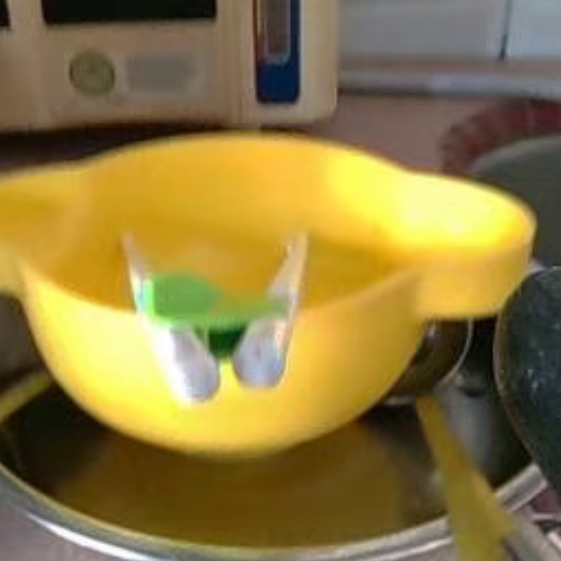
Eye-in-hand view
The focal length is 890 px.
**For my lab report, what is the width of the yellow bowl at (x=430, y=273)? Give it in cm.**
12.3 cm

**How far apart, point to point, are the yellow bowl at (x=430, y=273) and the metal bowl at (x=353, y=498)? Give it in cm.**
5.5 cm

